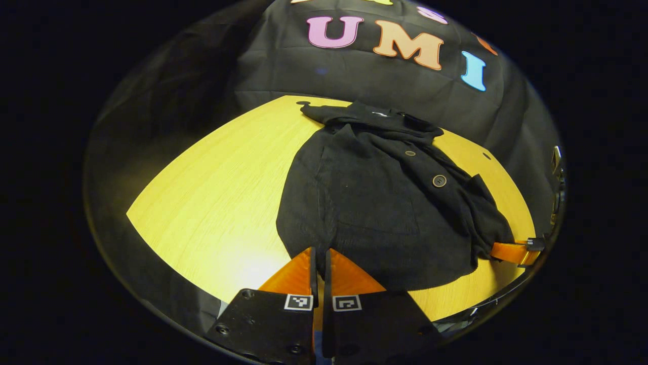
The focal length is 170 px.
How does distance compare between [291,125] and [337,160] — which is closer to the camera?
[337,160]

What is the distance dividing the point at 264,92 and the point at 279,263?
93.5cm

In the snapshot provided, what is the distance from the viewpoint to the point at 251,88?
685 millimetres

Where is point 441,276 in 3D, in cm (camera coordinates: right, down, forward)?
(13.2, 11.7, 11.4)

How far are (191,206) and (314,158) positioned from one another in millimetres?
193

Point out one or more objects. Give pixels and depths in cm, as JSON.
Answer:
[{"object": "garment", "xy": [374, 203], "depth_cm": 18.4}]

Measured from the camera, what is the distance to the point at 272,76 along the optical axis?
652 mm

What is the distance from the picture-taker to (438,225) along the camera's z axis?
16.0 cm

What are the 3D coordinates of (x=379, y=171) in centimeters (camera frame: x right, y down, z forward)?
(8.2, -2.2, 22.6)

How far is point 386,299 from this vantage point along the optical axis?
5.9 cm

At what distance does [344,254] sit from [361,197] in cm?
8.1

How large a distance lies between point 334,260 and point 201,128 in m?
0.778

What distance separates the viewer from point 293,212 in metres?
0.166

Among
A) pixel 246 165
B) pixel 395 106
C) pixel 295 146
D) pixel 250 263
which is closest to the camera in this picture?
pixel 250 263

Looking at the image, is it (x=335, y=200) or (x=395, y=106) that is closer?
(x=335, y=200)

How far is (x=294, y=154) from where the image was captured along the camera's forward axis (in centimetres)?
25.2

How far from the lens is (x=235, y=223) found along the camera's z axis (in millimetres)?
151

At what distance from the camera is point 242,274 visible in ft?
0.368
